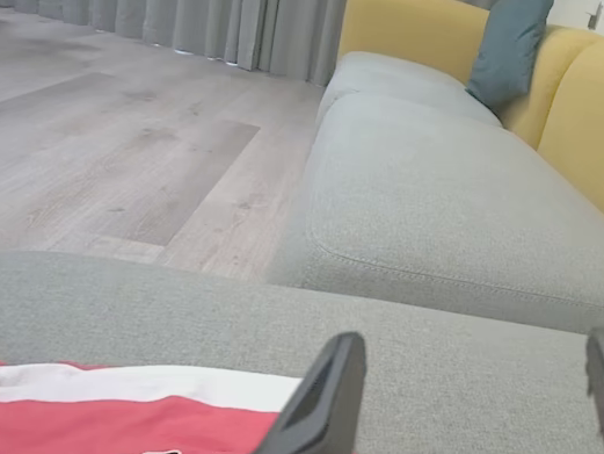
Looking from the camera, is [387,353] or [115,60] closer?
[387,353]

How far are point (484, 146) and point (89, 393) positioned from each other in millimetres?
1049

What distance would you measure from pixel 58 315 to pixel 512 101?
1.731m

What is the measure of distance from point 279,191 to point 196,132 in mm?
546

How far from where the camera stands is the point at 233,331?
394mm

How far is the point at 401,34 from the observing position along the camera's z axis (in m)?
2.741

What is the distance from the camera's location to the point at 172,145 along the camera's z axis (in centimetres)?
202.7

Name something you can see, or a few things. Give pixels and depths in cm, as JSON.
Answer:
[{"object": "blue cushion", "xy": [514, 35], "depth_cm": 177.9}]

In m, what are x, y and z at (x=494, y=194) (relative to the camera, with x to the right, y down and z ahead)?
(0.286, -0.054, 0.836)

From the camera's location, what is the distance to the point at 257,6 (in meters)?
3.618

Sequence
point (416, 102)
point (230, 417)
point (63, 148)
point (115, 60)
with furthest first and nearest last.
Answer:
point (115, 60) → point (63, 148) → point (416, 102) → point (230, 417)

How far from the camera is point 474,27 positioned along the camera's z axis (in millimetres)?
2607

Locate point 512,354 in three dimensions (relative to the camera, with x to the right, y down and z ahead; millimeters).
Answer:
(157, 96, 406)

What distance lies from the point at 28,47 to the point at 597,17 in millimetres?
2449

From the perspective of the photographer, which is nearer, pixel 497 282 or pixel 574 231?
pixel 497 282

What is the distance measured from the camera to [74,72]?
2.700 m

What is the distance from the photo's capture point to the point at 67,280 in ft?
1.465

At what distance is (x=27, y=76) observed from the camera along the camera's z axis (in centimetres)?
247.8
